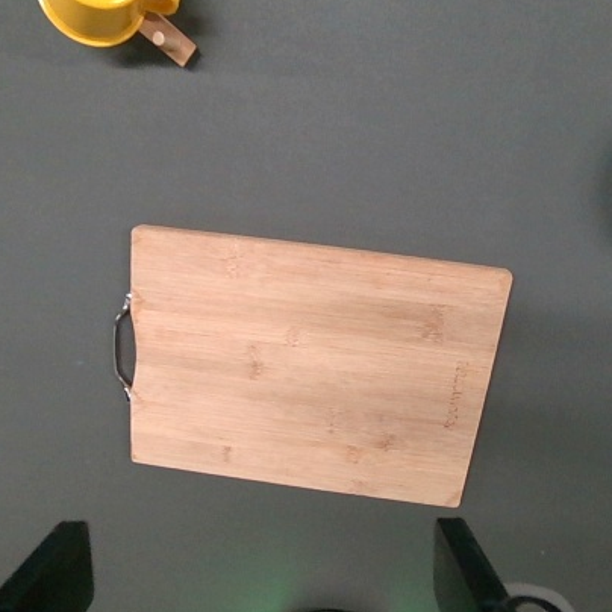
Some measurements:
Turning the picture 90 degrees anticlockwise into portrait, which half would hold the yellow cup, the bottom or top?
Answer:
bottom
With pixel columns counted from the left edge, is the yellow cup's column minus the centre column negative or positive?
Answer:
negative
